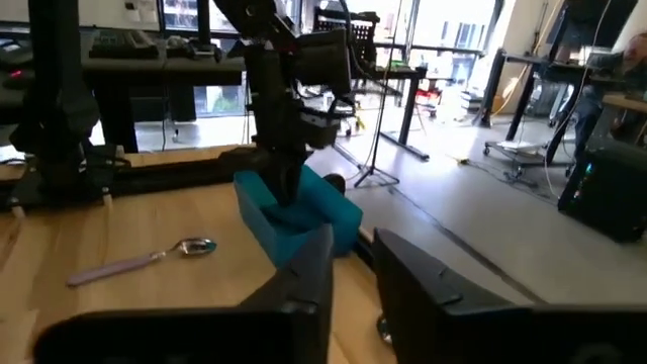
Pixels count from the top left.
### Horizontal and vertical move so the jaws point at the handle?
26.7 centimeters to the left, 18.1 centimeters down

### is the gripper right of the silver spoon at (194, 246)
yes

### What's the approach distance from the fingertips to the handle?
approximately 23.7 centimeters

